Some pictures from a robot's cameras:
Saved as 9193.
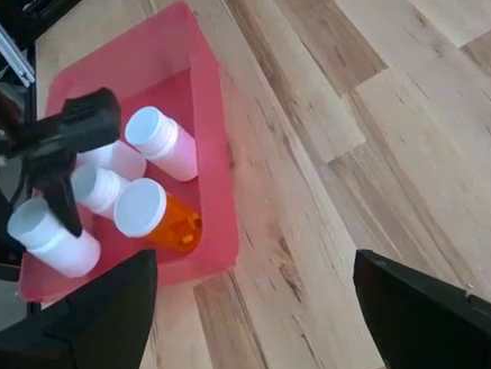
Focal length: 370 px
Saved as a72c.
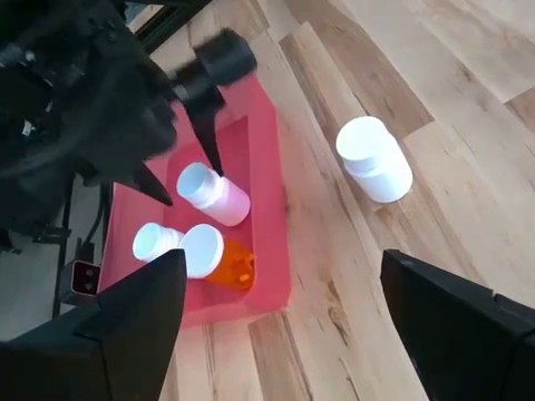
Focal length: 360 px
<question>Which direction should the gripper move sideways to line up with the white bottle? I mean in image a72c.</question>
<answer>right</answer>
